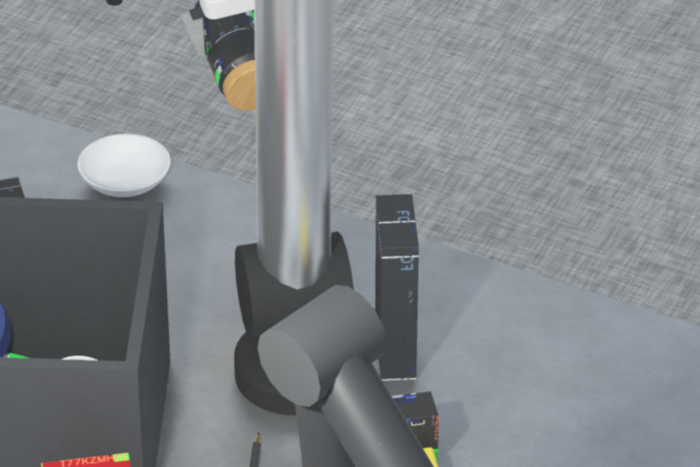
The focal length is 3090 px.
the bowl at x=124, y=164 range from camera (meters): 3.58
depth of pixel x=143, y=401 (meters): 3.05
depth of pixel x=429, y=451 (meters): 3.16
